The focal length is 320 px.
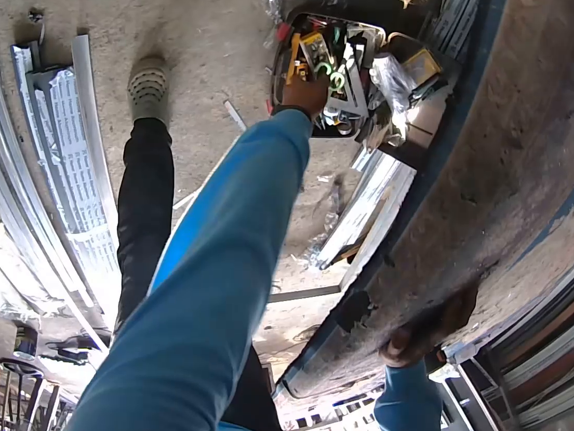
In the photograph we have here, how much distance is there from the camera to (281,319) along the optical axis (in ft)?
7.108

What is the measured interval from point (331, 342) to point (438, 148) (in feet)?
0.999

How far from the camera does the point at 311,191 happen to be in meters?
1.285

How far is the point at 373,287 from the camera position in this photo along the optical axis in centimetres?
31.5

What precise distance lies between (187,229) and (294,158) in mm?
159

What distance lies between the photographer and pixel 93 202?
971mm

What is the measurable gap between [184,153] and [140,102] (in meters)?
0.260

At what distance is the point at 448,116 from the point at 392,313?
0.211 metres

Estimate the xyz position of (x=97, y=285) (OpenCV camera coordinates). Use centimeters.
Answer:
(-89.9, 34.9, 131.5)

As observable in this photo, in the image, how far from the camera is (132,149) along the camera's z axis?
28.53 inches

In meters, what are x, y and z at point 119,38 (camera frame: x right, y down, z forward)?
(-0.419, -0.454, 0.642)

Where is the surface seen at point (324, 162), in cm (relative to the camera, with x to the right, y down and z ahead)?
(13.6, -19.1, 115.2)

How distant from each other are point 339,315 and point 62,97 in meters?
0.856

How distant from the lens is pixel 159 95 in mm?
748

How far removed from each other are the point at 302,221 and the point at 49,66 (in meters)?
1.151

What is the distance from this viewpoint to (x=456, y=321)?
0.361 m

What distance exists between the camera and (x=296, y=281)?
179.9 centimetres

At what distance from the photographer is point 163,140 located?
0.764 meters
